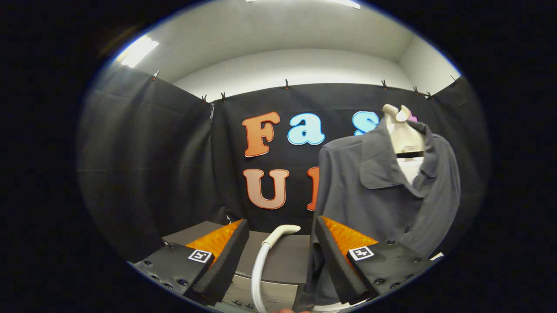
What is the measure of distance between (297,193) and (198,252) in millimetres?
986

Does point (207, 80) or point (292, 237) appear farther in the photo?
point (207, 80)

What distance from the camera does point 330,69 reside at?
1.157 metres

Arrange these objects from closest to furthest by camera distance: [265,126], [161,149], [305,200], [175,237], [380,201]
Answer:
[380,201]
[175,237]
[161,149]
[305,200]
[265,126]

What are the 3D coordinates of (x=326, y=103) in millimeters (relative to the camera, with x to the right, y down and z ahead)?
(359, -545, 1030)

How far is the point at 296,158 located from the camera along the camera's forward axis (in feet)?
3.426

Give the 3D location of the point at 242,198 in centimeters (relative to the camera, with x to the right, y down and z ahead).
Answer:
(-34.8, 36.6, 116.9)

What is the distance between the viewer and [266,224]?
1.064m

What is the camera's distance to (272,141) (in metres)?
1.109

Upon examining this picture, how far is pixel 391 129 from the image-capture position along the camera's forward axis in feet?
1.025

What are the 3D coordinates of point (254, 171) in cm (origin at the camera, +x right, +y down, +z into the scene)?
(-21.9, 8.9, 111.8)

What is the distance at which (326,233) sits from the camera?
0.106m

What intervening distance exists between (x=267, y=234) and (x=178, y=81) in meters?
3.089

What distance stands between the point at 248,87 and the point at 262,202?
1.314 meters

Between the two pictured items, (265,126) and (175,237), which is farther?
(265,126)

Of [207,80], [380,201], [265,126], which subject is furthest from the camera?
[207,80]

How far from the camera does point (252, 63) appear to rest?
1340mm

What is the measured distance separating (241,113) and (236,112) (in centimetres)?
6.7

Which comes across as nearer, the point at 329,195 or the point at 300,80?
the point at 329,195

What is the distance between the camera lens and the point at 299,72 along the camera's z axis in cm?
121.1

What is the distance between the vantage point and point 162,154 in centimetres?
69.7

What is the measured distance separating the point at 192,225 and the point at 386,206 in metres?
1.195

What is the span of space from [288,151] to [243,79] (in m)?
1.125
